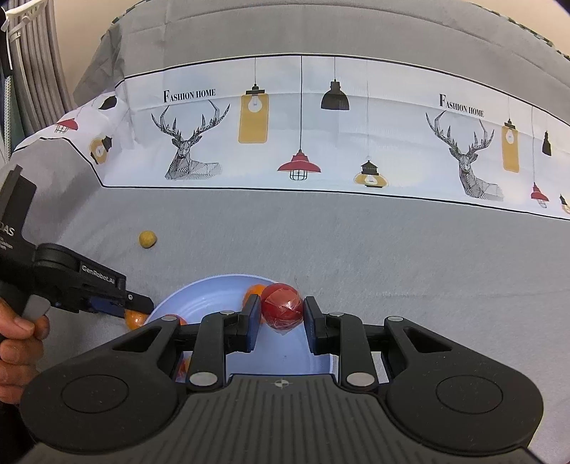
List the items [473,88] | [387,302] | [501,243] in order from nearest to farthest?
[387,302] < [501,243] < [473,88]

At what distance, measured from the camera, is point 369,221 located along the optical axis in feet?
1.305

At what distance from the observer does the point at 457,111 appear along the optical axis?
0.447 meters

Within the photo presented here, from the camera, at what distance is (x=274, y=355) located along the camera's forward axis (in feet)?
0.826

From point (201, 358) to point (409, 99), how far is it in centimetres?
58.6

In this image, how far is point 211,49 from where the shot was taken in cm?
46.2

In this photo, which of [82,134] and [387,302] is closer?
[387,302]

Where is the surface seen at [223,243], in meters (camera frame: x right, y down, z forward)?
(-0.086, 0.006, 0.376)

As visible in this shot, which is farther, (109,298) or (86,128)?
(86,128)

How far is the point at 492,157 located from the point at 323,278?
513 millimetres

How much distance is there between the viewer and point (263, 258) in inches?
13.89

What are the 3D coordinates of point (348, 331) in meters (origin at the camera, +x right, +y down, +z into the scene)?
(0.022, 0.031, 0.086)

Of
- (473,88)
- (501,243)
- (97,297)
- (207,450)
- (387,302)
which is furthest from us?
(473,88)

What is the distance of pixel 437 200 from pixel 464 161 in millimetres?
146

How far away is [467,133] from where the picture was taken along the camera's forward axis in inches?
17.97

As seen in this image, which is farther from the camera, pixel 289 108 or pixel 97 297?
pixel 289 108

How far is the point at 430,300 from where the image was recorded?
0.943ft

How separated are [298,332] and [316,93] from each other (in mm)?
451

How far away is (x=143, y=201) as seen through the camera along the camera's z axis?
1.491 ft

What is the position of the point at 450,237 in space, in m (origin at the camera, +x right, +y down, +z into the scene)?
(0.265, -0.004, 0.366)

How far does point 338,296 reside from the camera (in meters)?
0.303

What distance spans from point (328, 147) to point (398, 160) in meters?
0.146

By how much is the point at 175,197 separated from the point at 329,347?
1.451ft
